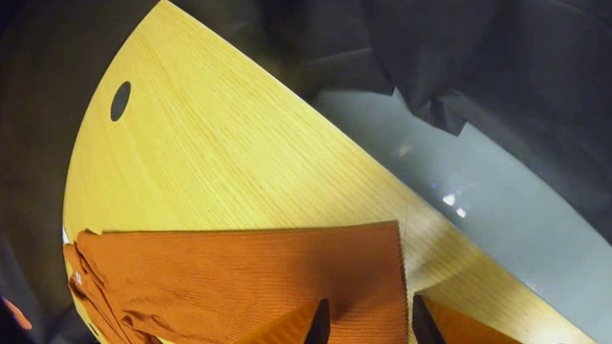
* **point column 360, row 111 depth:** 40 in
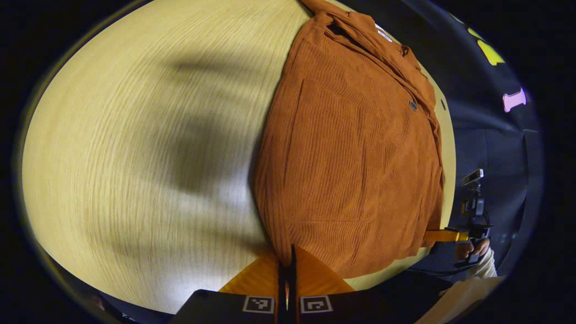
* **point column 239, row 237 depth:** 5 in
